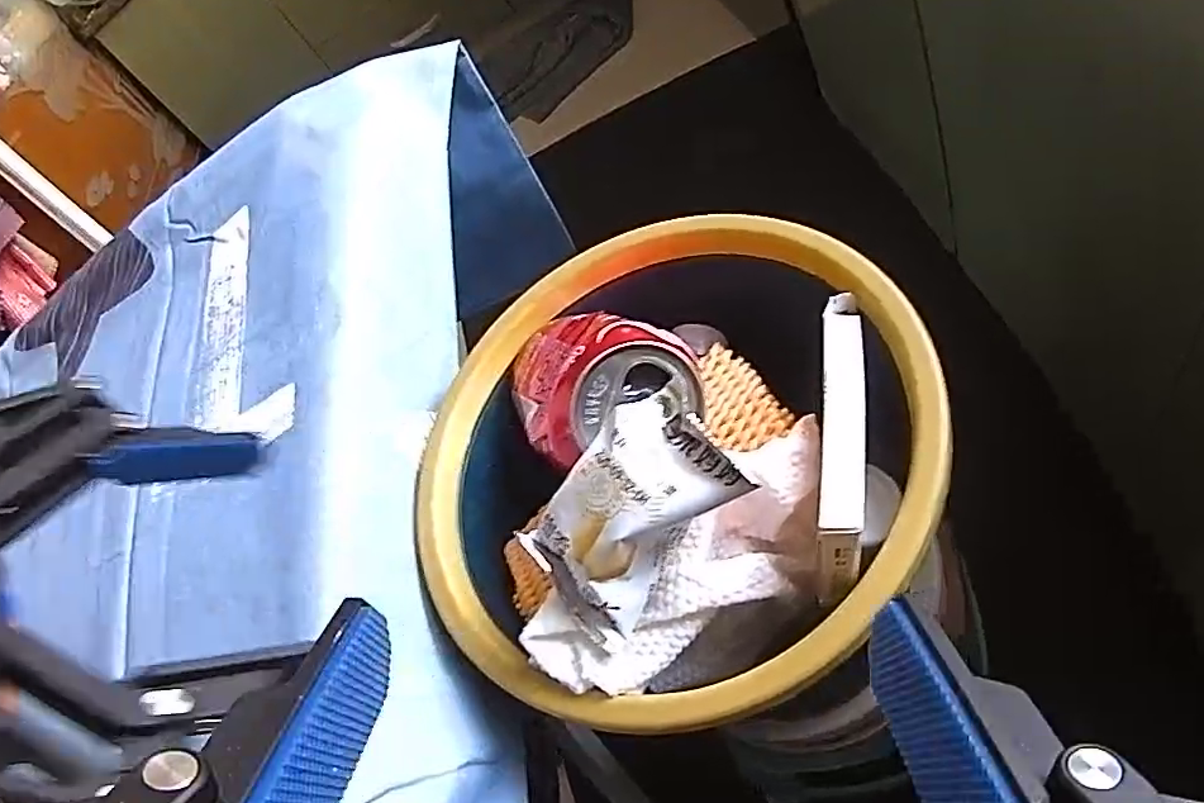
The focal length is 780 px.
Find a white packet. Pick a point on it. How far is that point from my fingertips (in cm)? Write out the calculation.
Where the fingertips would meet: at (627, 633), depth ≈ 12.9 cm
White packet: at (651, 475), depth ≈ 25.3 cm
Forward = object depth - fingertip depth = 25.3 - 12.9 = 12.4 cm
Right of the fingertips ≈ 0.9 cm
Down from the fingertips ≈ -1.8 cm
Total distance = sqrt(forward^2 + right^2 + down^2) = sqrt(12.4^2 + 0.9^2 + (-1.8)^2) = 12.6 cm
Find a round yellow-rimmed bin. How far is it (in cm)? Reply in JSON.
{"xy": [750, 275], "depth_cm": 35.9}
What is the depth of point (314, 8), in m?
1.574
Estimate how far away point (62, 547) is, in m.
0.399
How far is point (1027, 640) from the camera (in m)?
0.727
